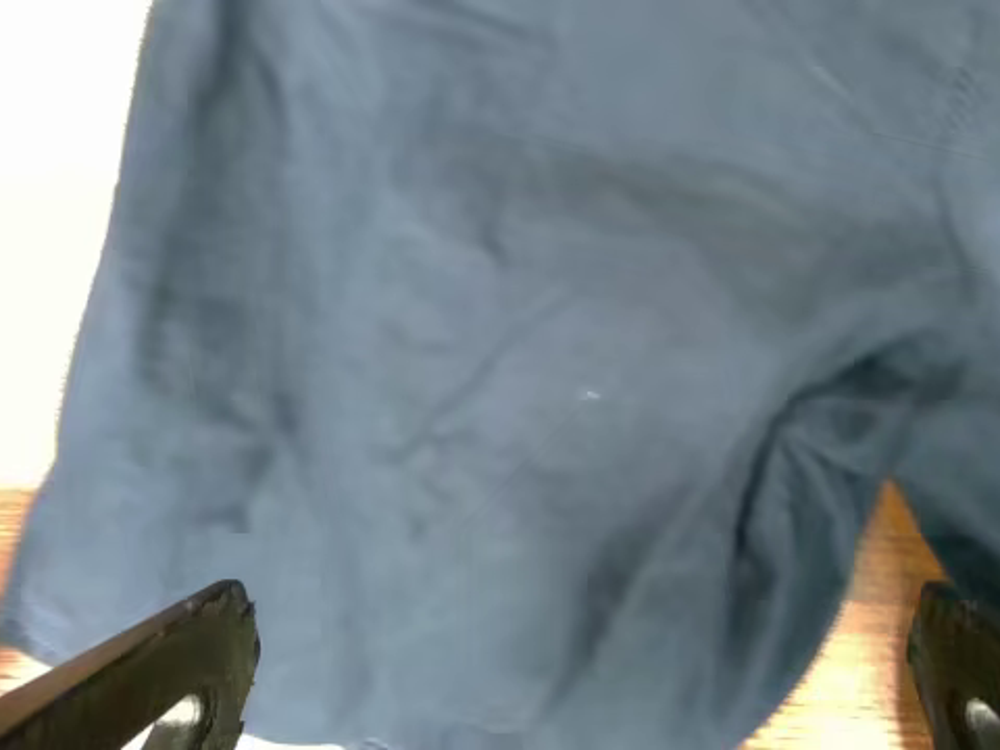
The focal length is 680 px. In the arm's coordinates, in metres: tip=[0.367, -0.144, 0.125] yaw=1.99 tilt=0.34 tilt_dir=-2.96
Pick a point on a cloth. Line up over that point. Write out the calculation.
Cloth: at (584, 278)
Going straight down, the gripper lands at: (552, 423)
Offset right in the picture: about 0.011 m
Offset up in the picture: about 0.049 m
Picture right, in the arm's axes = (cos(yaw), sin(yaw)) = (cos(1.99), sin(1.99)) = (-0.407, 0.913)
Picture up, in the arm's axes = (-sin(yaw), cos(yaw)) = (-0.913, -0.407)
Move = offset right * picture right + offset up * picture up = 0.011 * (-0.407, 0.913) + 0.049 * (-0.913, -0.407) = (-0.049, -0.010) m
New position = tip + move = (0.367, -0.144) + (-0.049, -0.010) = (0.318, -0.154) m
Length of the move = sqrt((-0.049)^2 + (-0.010)^2) = 0.050 m
Lined up already (within 0.02 m)? 0.050 >= 0.02, so no
